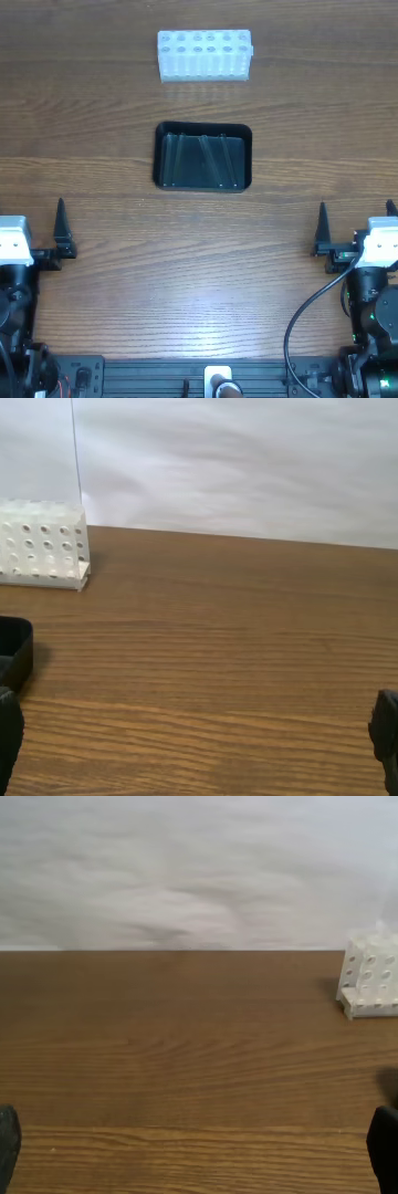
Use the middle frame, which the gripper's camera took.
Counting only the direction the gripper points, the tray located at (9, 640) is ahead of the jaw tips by 20.4 cm.
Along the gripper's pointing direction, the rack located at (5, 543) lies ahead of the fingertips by 33.6 cm.
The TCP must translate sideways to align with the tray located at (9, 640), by 17.9 cm to the left.
